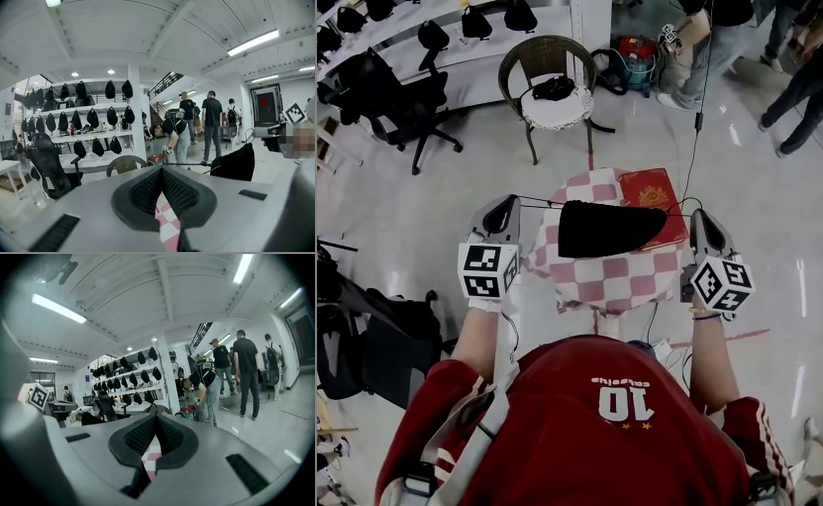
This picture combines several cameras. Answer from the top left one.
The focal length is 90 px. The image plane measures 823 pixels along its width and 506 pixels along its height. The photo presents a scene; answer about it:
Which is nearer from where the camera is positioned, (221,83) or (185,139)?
(185,139)

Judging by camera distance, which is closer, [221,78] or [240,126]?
[240,126]

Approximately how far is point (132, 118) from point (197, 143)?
2.30 metres

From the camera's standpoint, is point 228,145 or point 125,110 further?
point 228,145

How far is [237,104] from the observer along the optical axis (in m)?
2.61

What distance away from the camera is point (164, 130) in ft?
5.09

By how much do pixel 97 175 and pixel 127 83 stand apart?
1776 millimetres

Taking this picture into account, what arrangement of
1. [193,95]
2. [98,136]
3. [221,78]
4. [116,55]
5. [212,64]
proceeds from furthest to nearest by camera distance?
1. [193,95]
2. [221,78]
3. [212,64]
4. [116,55]
5. [98,136]

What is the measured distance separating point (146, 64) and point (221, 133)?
12.656ft

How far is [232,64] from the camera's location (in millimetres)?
1985

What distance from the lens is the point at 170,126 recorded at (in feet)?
5.03

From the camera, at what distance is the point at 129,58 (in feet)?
5.57

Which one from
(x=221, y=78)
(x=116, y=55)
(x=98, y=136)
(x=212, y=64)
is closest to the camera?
(x=98, y=136)

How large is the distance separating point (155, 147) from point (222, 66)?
11.427ft

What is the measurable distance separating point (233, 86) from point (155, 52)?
10.636 ft

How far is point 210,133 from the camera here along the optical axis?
182.2 cm

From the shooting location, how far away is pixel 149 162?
171.1cm

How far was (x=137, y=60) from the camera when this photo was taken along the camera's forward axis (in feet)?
5.80

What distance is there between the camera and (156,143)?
11.785 feet

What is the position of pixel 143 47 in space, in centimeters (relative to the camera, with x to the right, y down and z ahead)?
(-34.0, -183.9, 158.3)

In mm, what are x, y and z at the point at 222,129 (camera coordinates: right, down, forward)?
(2822, 168, 3264)

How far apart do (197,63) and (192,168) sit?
9.906 ft

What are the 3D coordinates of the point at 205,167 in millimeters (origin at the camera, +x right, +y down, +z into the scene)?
(1083, 950, 1718)
